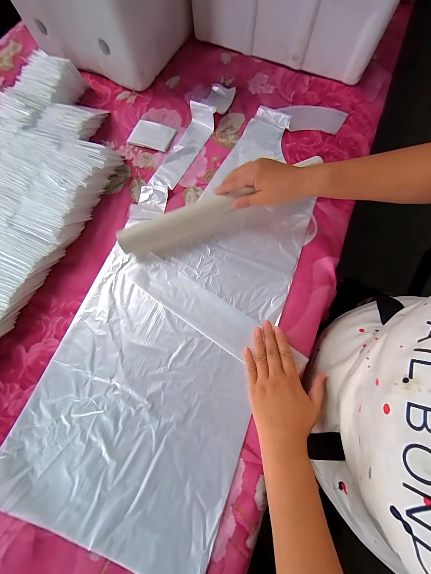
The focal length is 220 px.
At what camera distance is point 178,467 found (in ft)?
0.969

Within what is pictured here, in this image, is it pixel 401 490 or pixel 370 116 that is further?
pixel 370 116

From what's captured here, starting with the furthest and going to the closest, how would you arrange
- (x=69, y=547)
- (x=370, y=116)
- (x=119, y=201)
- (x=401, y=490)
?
(x=370, y=116) > (x=119, y=201) > (x=69, y=547) > (x=401, y=490)

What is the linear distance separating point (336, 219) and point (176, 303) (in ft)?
1.044

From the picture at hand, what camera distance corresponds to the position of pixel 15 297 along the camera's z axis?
1.089ft

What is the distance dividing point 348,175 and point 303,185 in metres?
0.057

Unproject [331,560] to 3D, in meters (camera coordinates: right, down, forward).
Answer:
(0.105, 0.248, 0.202)

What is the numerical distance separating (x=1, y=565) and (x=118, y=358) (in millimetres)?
260

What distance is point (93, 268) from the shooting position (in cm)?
37.9

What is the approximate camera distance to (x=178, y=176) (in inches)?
16.80

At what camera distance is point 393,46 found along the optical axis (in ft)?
1.807

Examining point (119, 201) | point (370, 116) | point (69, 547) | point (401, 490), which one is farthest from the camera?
point (370, 116)

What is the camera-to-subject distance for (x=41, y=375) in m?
0.330

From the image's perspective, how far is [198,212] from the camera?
36.6 centimetres

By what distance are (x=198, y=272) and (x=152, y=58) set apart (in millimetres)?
473

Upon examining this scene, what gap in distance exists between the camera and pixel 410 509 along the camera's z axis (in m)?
0.156

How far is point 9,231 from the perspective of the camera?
35.4cm

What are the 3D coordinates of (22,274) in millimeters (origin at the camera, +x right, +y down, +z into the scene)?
(-293, -19, 339)

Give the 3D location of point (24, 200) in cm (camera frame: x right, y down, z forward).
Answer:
(-31.4, -14.3, 36.7)

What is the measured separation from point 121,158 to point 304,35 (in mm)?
430

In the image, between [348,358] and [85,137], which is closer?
[348,358]

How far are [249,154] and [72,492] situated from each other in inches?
23.52

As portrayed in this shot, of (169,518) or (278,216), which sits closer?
(169,518)
